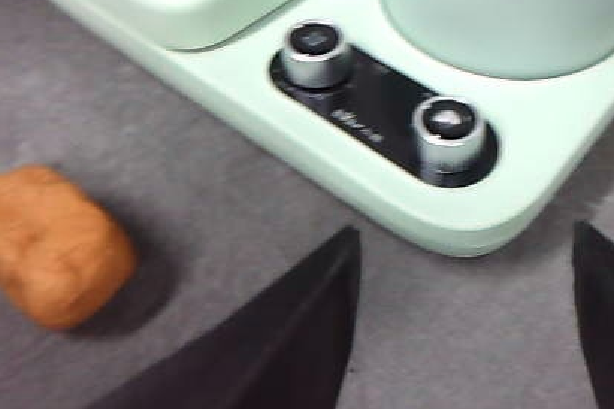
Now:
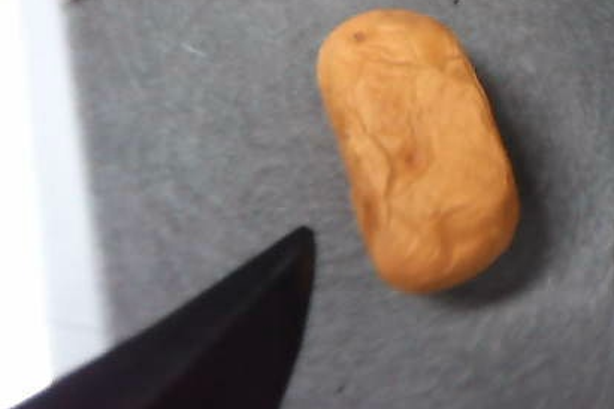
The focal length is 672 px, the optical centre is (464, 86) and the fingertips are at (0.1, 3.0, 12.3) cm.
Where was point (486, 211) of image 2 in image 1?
[96, 242]
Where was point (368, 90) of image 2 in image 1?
out of view
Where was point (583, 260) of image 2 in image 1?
[202, 265]
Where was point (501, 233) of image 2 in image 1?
[116, 254]
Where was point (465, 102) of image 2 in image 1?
[60, 192]
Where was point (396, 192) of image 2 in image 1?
[28, 255]
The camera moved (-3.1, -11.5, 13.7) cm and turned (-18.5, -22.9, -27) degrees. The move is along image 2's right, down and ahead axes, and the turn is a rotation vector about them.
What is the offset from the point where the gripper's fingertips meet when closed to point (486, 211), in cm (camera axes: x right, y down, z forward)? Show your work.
In image 1: (96, 242)
Lens distortion: small
Without the rotation = (96, 242) rotated by (18.5, 22.9, 27) degrees = (409, -83)
Shift in y = -83 − 211 = -294 px
Pixels from centre = -83 − 86 = -169 px
Depth = (focal length × move down − pixels from centre × move ahead) / shift = (672 × (-11.5) − (-169) × 13.7) / (-294) = (-7728 − (-2315.3)) / (-294) = -5412.7 / (-294) = 18.4 cm
Right of the camera = (x − centre x) × depth / focal length = (486 − 464) × 18.4 / 672 = 0.6 cm
Down from the camera = (y − centre y) × depth / focal length = (211 − 86) × 18.4 / 672 = 3.4 cm
From the fingertips = (right, down, depth) − fingertips = (0.6, 3.4, 18.4) − (0.1, 3.0, 12.3) = (0.5, 0.4, 6.1) cm
Between the fingers? no
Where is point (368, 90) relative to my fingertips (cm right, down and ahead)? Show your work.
In image 1: out of view, so can't triangulate
Estimated depth ≈ 19.6 cm
Right of the camera = (x − centre x) × depth / focal length = (368 − 464) × 19.6 / 672 = -2.8 cm
Down from the camera = (y − centre y) × depth / focal length = (90 − 86) × 19.6 / 672 = 0.1 cm
From the fingertips = (right, down, depth) − fingertips = (-2.8, 0.1, 19.6) − (0.1, 3.0, 12.3) = (-2.9, -2.9, 7.3) cm
Between the fingers? no
